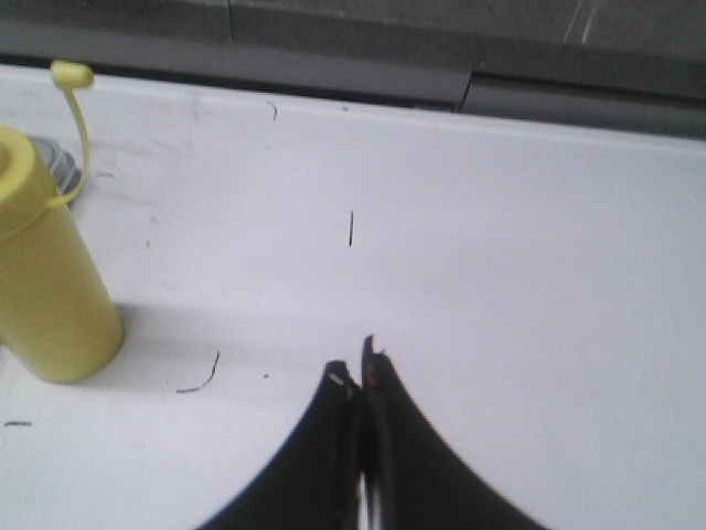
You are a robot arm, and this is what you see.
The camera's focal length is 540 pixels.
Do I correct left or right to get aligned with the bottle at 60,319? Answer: The answer is left.
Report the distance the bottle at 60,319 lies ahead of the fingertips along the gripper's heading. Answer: Close to 0.164 m.
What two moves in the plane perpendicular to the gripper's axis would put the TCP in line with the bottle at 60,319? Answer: You'd move 0.160 m left and 0.066 m down.
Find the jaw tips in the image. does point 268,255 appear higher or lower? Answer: In the image, point 268,255 appears higher than the jaw tips.
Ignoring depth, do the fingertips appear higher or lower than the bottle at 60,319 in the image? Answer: In the image, the fingertips appear lower than the bottle at 60,319.
